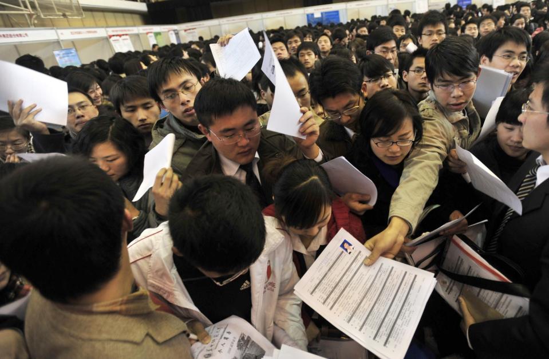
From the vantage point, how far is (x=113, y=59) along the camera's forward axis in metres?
4.65

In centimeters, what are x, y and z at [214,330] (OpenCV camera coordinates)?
(-19, 49, 92)

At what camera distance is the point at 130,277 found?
69 centimetres

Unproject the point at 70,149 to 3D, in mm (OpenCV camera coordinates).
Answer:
(-1453, -212, 2020)

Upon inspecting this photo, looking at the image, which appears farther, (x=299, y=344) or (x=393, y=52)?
(x=393, y=52)

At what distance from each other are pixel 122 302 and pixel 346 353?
85cm

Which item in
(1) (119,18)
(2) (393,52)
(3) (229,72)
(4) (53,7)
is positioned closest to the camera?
(3) (229,72)

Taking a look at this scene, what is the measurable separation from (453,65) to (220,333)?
1.58 m

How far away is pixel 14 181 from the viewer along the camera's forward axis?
508mm

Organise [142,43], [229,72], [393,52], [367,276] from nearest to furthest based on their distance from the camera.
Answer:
[367,276] → [229,72] → [393,52] → [142,43]

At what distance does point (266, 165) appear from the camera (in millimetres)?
1253

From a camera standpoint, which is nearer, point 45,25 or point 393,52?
point 393,52

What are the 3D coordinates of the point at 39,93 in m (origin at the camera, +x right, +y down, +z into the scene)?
(-1.39, -0.51, 1.68)

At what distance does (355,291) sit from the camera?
0.94 m

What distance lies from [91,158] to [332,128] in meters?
1.25

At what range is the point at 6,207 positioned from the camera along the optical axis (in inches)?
19.2

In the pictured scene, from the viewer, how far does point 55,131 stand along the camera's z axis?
2.20 meters

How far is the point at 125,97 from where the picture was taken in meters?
1.80

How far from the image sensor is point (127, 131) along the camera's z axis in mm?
1483

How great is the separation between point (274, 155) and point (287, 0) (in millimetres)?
16650

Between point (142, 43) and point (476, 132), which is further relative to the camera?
point (142, 43)

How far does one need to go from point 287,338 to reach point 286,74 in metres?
1.43

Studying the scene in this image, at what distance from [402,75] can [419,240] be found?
2062mm
